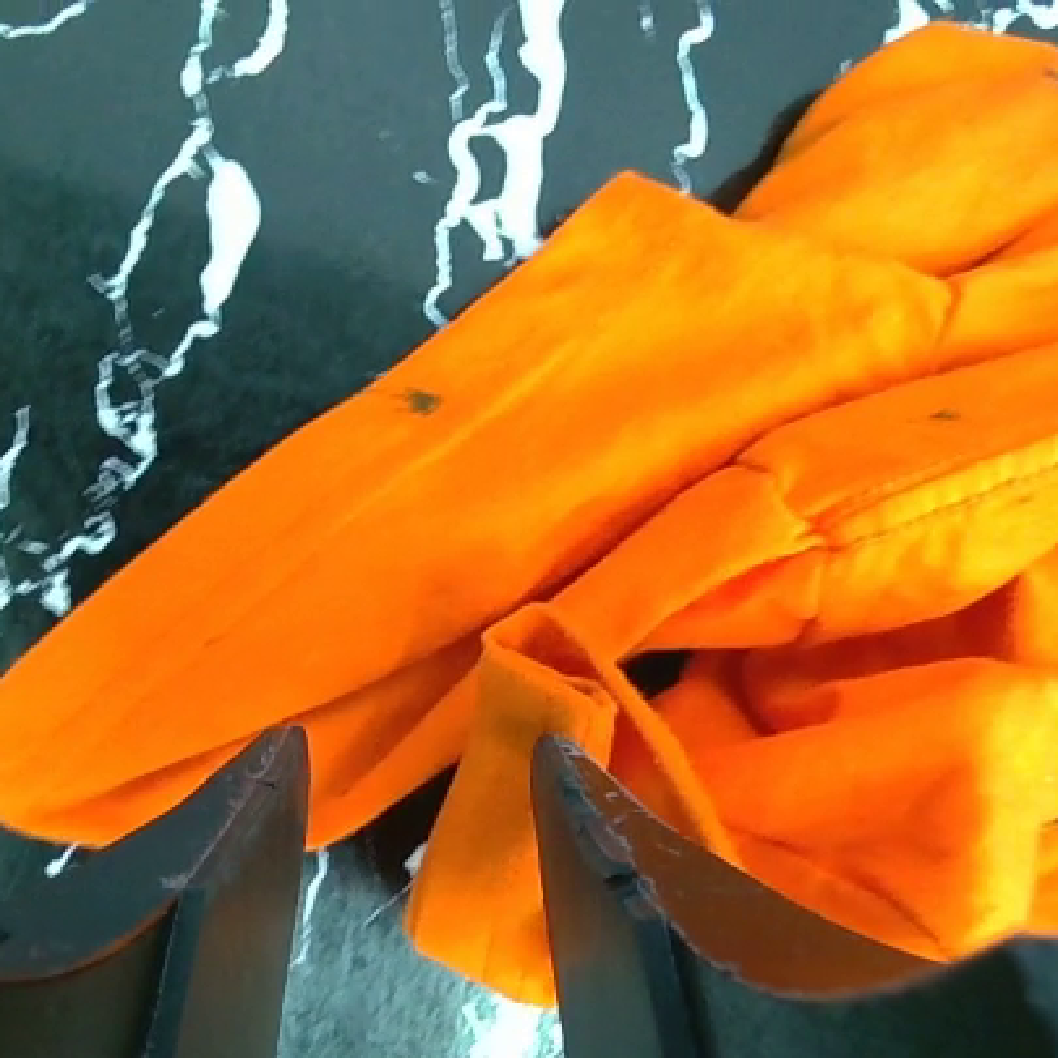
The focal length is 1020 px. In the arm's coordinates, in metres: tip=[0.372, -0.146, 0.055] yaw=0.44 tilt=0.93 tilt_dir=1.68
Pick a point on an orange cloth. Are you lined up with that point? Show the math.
Orange cloth: pixel (894, 442)
Going straight down, the gripper lands at: (355, 747)
Offset right in the picture: about 0.084 m
Offset up in the picture: about 0.053 m
Picture right, in the arm's axes = (cos(yaw), sin(yaw)) = (cos(0.44), sin(0.44)) = (0.905, 0.426)
Picture up, in the arm's axes = (-sin(yaw), cos(yaw)) = (-0.426, 0.905)
Move = offset right * picture right + offset up * picture up = 0.084 * (0.905, 0.426) + 0.053 * (-0.426, 0.905) = (0.053, 0.084) m
New position = tip + move = (0.372, -0.146) + (0.053, 0.084) = (0.425, -0.062) m
Distance to move = sqrt(0.053^2 + 0.084^2) = 0.099 m
Lined up (within 0.02 m)? 0.099 >= 0.02, so no
